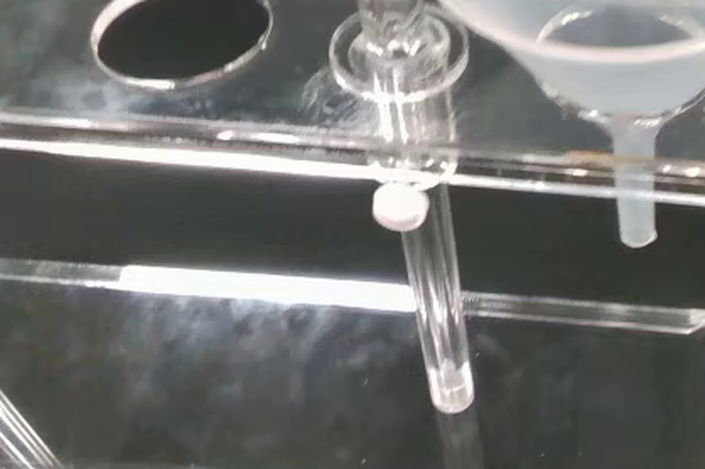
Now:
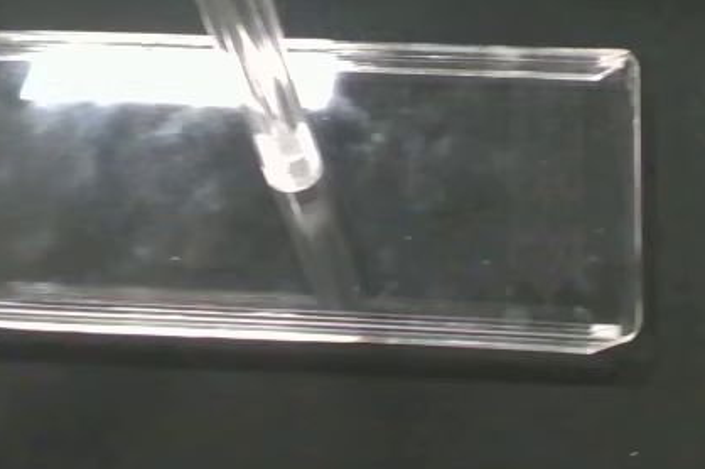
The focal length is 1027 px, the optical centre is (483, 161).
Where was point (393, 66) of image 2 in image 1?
[528, 314]
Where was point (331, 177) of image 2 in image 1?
[478, 402]
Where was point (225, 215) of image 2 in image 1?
[400, 428]
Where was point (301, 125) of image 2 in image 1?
[465, 364]
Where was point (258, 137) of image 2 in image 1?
[431, 371]
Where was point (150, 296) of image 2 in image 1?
out of view
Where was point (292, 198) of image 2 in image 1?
[449, 417]
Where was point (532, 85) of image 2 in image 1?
[637, 334]
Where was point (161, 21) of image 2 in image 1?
[351, 270]
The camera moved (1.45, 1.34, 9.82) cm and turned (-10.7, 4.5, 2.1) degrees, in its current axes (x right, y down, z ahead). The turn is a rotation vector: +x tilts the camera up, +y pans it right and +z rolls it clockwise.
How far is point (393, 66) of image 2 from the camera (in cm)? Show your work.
Same point in image 1: (528, 314)
Lens distortion: small
Corrected for the turn = (528, 314) rotated by (10.7, -4.5, -2.1) degrees = (449, 121)
Shift in x = 449 - 393 = 56 px
Pixels from centre = 449 - 483 = -34 px
Depth = (focal length × move right - pixels from centre × move ahead) / shift = (1027 × 1.45 - (-34) × 9.82) / 56 = (1489.15 - (-333.88)) / 56 = 1823.03 / 56 = 32.6 cm
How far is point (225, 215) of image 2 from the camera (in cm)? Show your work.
Same point in image 1: (400, 428)
Lens distortion: small
Corrected for the turn = (400, 428) rotated by (10.7, -4.5, -2.1) degrees = (328, 236)
Shift in x = 328 - 225 = 103 px
Pixels from centre = 328 - 483 = -155 px
Depth = (focal length × move right - pixels from centre × move ahead) / shift = (1027 × 1.45 - (-155) × 9.82) / 103 = (1489.15 - (-1522.1)) / 103 = 3011.25 / 103 = 29.2 cm
